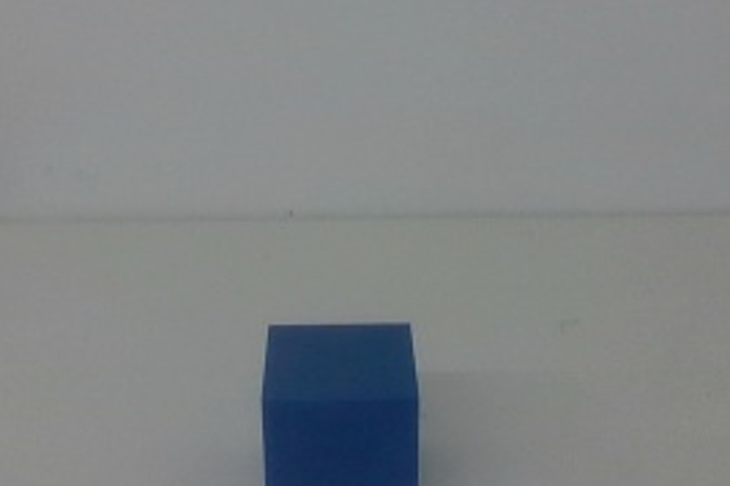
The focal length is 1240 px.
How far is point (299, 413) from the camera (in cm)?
40.1
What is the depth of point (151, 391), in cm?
50.7
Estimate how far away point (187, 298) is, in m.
0.582
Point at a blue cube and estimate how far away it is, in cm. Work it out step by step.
Pixel: (337, 367)
Opposite edges: (263, 425), (416, 425)
Size in the image = 416 - 263 = 153 px
Real size ≈ 5.0 cm
Distance from the camera = focal length × real size / size in the image = 1240 × 5.0 / 153 = 40.5 cm
